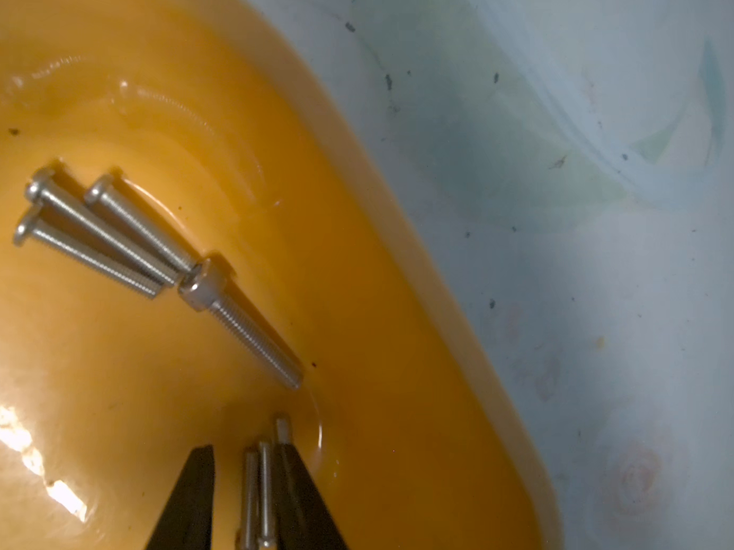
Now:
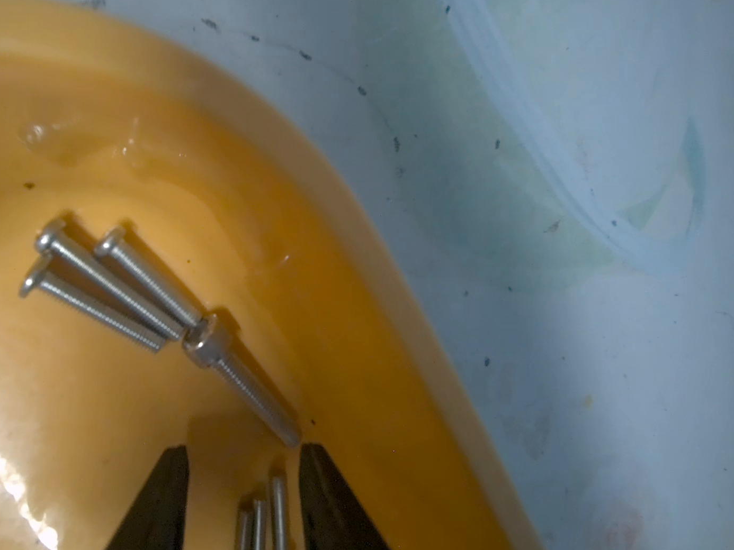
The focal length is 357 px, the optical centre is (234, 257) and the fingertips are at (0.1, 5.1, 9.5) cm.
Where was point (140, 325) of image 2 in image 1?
[134, 272]
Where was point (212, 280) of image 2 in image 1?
[204, 225]
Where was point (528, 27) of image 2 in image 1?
out of view
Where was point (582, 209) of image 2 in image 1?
[590, 143]
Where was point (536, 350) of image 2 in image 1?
[544, 292]
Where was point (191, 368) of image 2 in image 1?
[188, 313]
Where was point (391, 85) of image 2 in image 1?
[381, 20]
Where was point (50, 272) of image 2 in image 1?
[41, 220]
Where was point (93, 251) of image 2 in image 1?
[83, 199]
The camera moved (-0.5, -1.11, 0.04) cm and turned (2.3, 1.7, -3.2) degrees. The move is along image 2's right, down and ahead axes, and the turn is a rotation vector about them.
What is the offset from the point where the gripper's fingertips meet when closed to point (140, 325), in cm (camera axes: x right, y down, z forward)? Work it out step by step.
In image 1: (134, 272)
Lens distortion: small
Without the rotation = (134, 272) rotated by (-2.3, -1.7, 3.2) degrees = (121, 281)
Disparity in y = 281 - 325 = -44 px
Pixels from centre = 281 - 257 = 24 px
Depth = (focal length × move down - pixels from centre × move ahead) / disparity = (357 × (-1.11) - 24 × 0.04) / (-44) = (-396.27 - 0.96) / (-44) = -397.23 / (-44) = 9.0 cm
Right of the camera = (x - centre x) × depth / focal length = (140 - 234) × 9.0 / 357 = -2.4 cm
Down from the camera = (y - centre y) × depth / focal length = (325 - 257) × 9.0 / 357 = 1.7 cm
Offset = (right, down, depth) - fingertips = (-2.4, 1.7, 9.0) - (0.1, 5.1, 9.5) = (-2.5, -3.4, -0.5) cm
Between the fingers? no
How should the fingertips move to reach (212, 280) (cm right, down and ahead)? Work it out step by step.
In image 1: (204, 225)
Lens distortion: small, but non-square pixels can throw off triangulation
Depth ≈ 10.4 cm
Right of the camera = (x - centre x) × depth / focal length = (212 - 234) × 10.4 / 357 = -0.6 cm
Down from the camera = (y - centre y) × depth / focal length = (280 - 257) × 10.4 / 357 = 0.7 cm
Offset = (right, down, depth) - fingertips = (-0.6, 0.7, 10.4) - (0.1, 5.1, 9.5) = (-0.7, -4.4, 0.9) cm
Between the fingers? no
